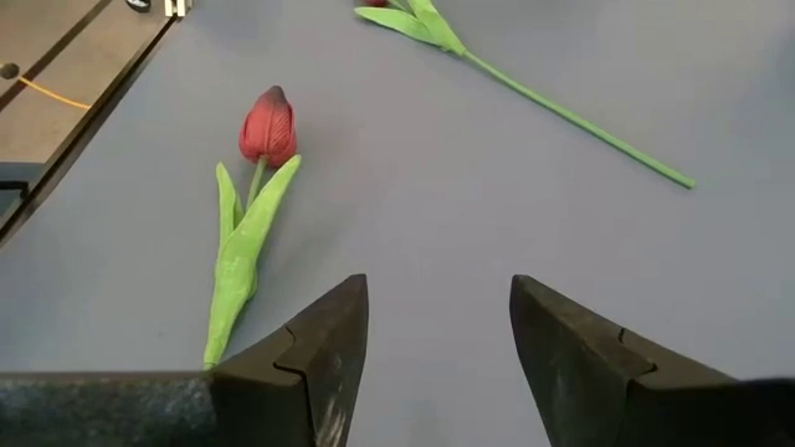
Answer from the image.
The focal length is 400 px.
Query: When shrinking the frame from the right edge only, which survives the crop longest, the stem seen at (x=548, y=103) or the red tulip seen at (x=266, y=142)?
Result: The red tulip.
Query: Which direction would be a mistaken instruction for sliding from the stem seen at (x=548, y=103) over to the red tulip seen at (x=266, y=142) in this image, right or left?
Result: Right.
